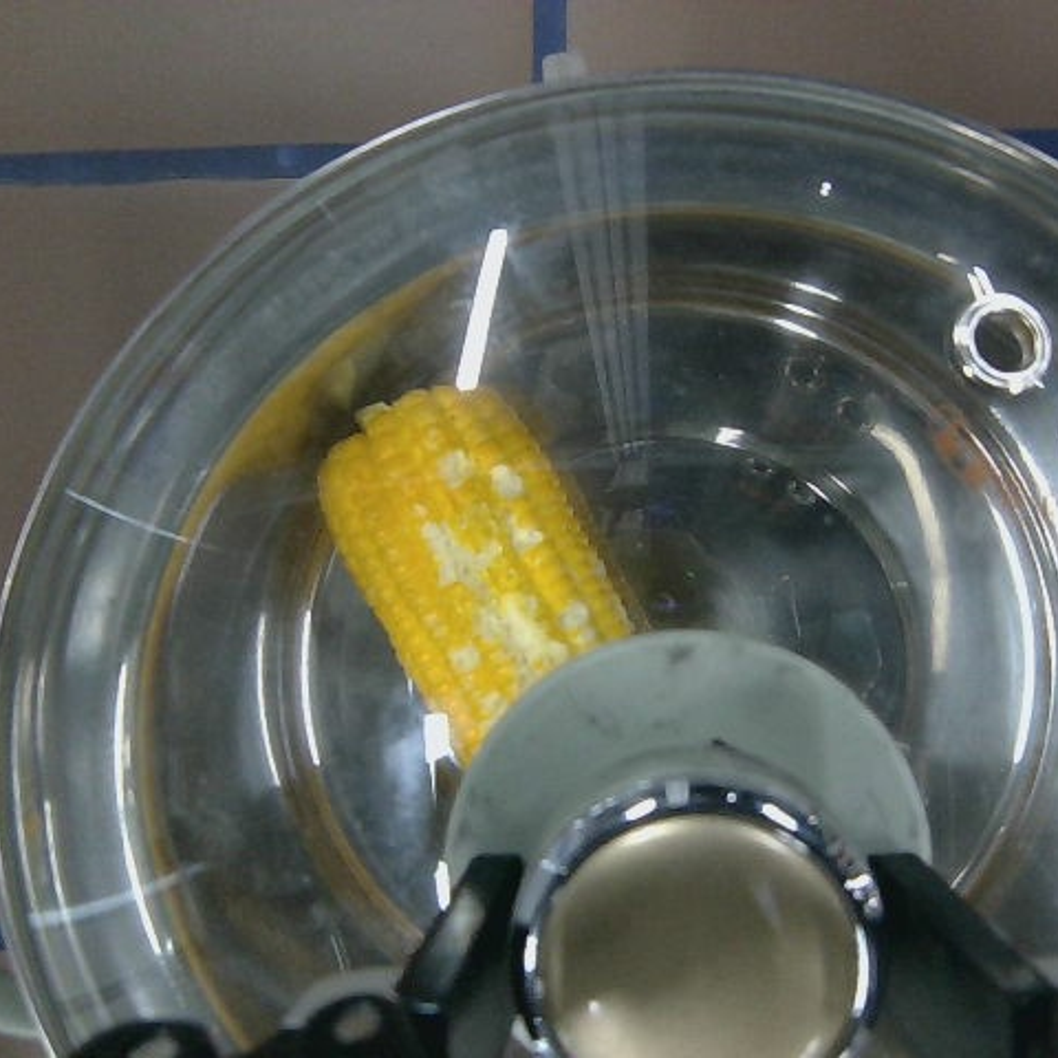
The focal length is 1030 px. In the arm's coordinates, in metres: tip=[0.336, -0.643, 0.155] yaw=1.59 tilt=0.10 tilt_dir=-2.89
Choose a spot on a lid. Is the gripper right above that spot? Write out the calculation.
Lid: at (880, 402)
Where the gripper would land: (692, 898)
Gap right in the picture: about 0.052 m
Gap up in the picture: about 0.085 m
Picture right, in the arm's axes = (cos(yaw), sin(yaw)) = (cos(1.59), sin(1.59)) = (-0.019, 1.000)
Picture up, in the arm's axes = (-sin(yaw), cos(yaw)) = (-1.000, -0.019)
Move = gap right * picture right + gap up * picture up = 0.052 * (-0.019, 1.000) + 0.085 * (-1.000, -0.019) = (-0.086, 0.050) m
Goal = tip + move = (0.336, -0.643) + (-0.086, 0.050) = (0.250, -0.593) m
Length of the move = sqrt((-0.086)^2 + 0.050^2) = 0.099 m
Lined up (within 0.02 m)? 0.099 >= 0.02, so no
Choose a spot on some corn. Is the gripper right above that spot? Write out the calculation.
Corn: at (468, 552)
Where the gripper would land: (692, 898)
Gap right in the picture: about -0.043 m
Gap up in the picture: about 0.053 m
Picture right, in the arm's axes = (cos(yaw), sin(yaw)) = (cos(1.59), sin(1.59)) = (-0.019, 1.000)
Picture up, in the arm's axes = (-sin(yaw), cos(yaw)) = (-1.000, -0.019)
Move = gap right * picture right + gap up * picture up = -0.043 * (-0.019, 1.000) + 0.053 * (-1.000, -0.019) = (-0.052, -0.044) m
Goal = tip + move = (0.336, -0.643) + (-0.052, -0.044) = (0.284, -0.687) m
Length of the move = sqrt((-0.052)^2 + (-0.044)^2) = 0.068 m
Lined up (within 0.02 m)? 0.068 >= 0.02, so no
